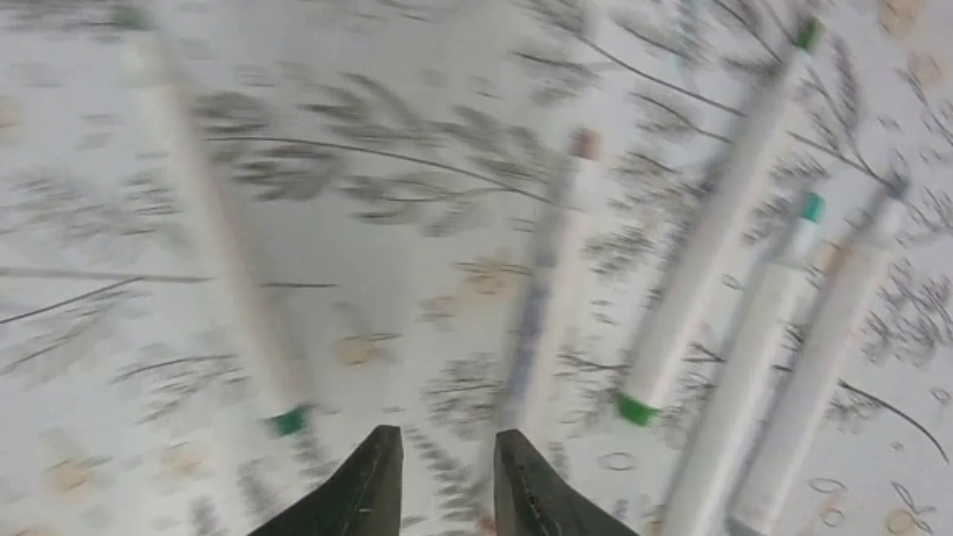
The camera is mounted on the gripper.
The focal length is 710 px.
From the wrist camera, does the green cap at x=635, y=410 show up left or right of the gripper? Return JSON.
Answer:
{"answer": "right"}
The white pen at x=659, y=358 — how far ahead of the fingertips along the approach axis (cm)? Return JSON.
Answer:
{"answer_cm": 4.2}
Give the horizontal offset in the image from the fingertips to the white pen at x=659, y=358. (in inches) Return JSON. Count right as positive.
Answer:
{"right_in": 2.3}
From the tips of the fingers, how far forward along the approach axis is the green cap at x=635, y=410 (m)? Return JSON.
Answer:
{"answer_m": 0.033}
